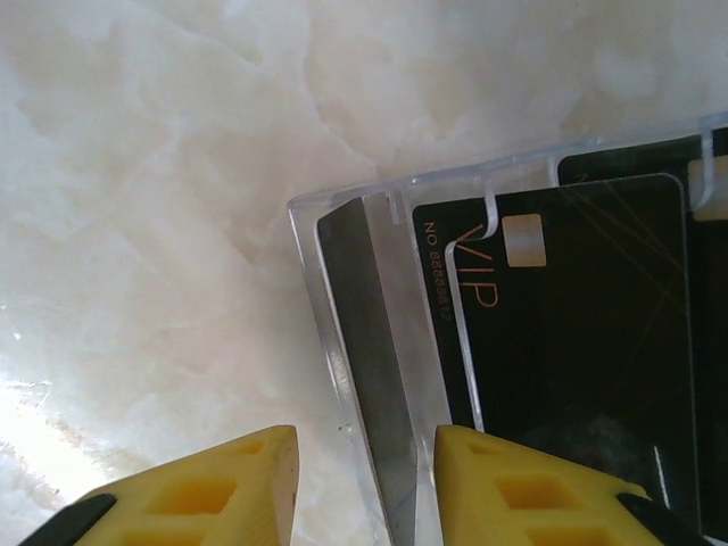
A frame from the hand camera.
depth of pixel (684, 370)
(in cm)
7.8 cm
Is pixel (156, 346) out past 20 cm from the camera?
no
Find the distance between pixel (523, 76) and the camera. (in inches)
5.4 in
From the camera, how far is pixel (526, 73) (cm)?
13.7 cm
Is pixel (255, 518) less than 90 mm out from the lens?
yes
